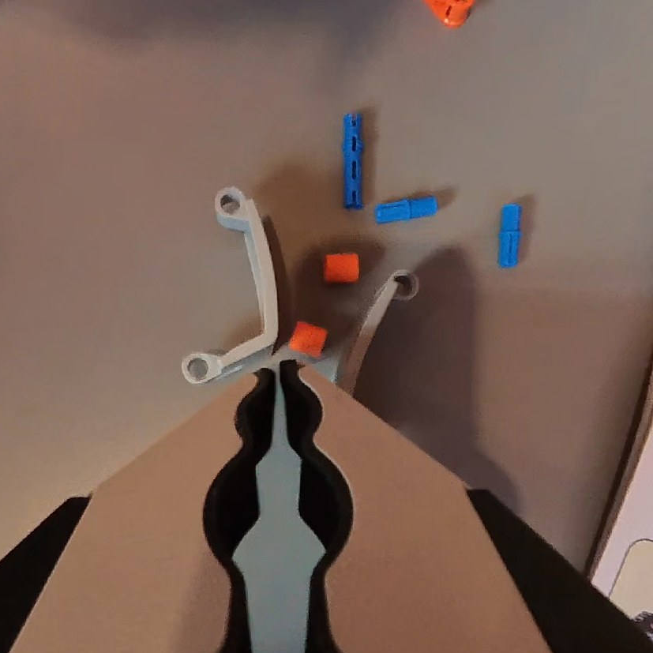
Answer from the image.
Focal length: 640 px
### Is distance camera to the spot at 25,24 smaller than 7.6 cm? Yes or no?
No

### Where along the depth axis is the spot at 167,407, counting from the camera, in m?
It's roughly 0.159 m from the lens.

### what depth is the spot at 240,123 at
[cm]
That's 17.8 cm.

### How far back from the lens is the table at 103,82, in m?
Around 0.175 m.

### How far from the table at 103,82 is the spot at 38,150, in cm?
2.5 cm

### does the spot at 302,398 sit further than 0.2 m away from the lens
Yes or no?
No

